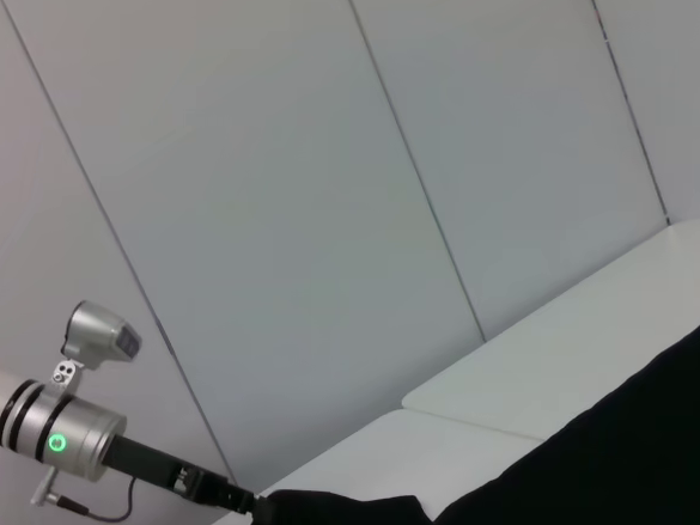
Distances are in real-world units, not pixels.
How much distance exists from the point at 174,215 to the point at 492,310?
18.66 inches

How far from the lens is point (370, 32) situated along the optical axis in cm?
96.2

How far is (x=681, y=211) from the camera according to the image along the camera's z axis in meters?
1.155

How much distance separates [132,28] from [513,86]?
1.743 ft

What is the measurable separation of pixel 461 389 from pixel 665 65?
0.570 m

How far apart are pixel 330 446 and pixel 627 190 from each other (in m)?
0.615

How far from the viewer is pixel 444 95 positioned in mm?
1009

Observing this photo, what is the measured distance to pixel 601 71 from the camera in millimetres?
1111

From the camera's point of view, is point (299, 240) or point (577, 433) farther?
point (299, 240)

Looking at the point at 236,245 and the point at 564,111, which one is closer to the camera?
the point at 236,245

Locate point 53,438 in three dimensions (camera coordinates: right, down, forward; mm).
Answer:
(-228, 135, 564)

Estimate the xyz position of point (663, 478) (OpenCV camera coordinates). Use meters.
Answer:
(0.231, 0.160, 0.538)

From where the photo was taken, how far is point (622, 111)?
113.1 centimetres

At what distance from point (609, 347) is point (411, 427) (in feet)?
0.803

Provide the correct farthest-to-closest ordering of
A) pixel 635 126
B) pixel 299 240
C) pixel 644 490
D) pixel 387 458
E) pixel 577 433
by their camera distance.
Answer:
1. pixel 635 126
2. pixel 299 240
3. pixel 387 458
4. pixel 577 433
5. pixel 644 490

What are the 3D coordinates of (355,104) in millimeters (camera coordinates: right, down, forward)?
(8, -209, 958)

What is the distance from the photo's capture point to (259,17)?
90.2 cm

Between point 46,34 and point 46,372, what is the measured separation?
1.235ft

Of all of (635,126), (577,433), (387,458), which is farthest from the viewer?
(635,126)

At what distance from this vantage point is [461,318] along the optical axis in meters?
1.036

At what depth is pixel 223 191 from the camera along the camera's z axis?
894 millimetres

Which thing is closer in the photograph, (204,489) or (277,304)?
(204,489)

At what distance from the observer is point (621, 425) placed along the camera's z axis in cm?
63.2
